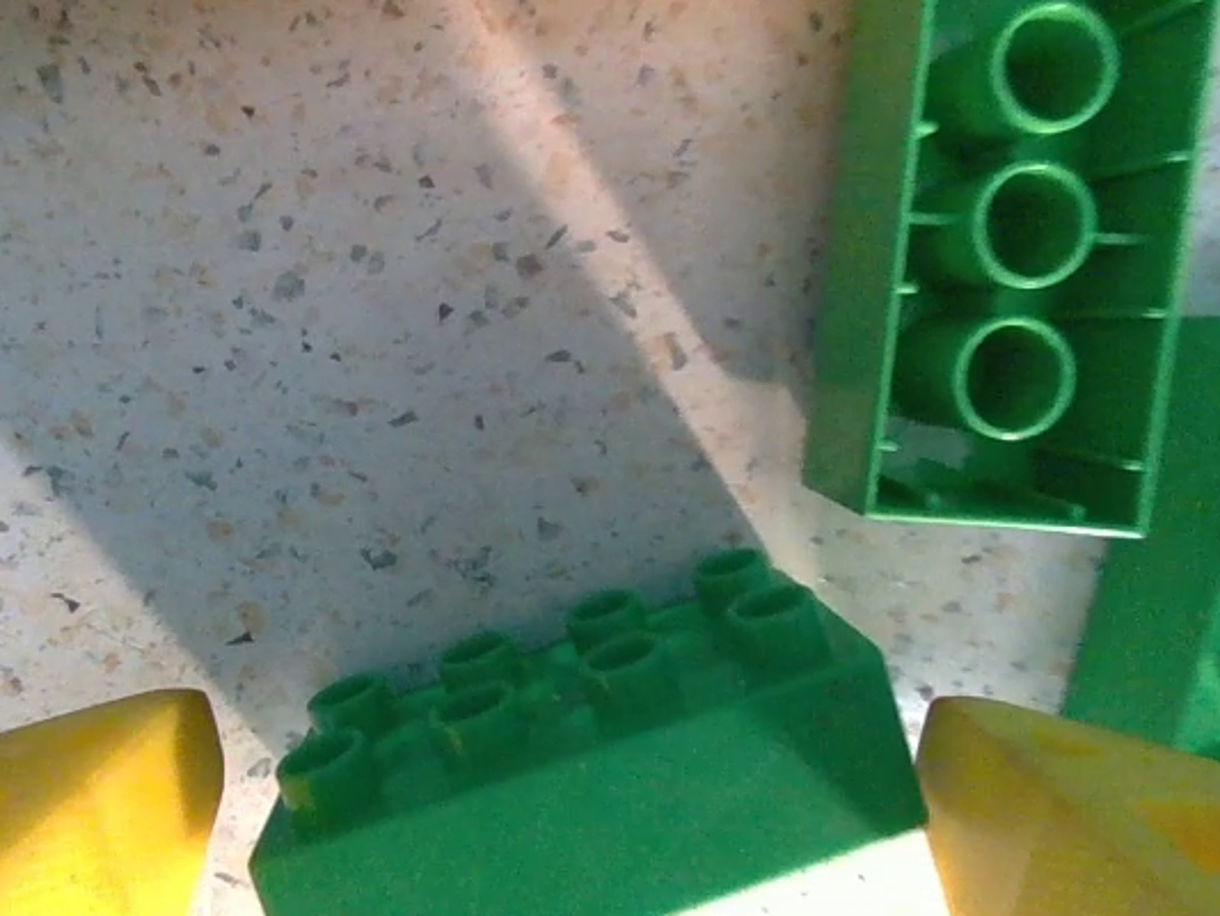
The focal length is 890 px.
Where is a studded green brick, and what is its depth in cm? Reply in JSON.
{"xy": [589, 784], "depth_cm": 8.3}
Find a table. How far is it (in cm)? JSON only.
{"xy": [280, 211], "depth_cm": 10.7}
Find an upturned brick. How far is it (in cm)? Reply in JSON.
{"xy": [1017, 211], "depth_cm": 9.7}
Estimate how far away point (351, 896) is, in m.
0.083
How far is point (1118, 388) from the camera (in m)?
0.096
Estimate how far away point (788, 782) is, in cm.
8.5
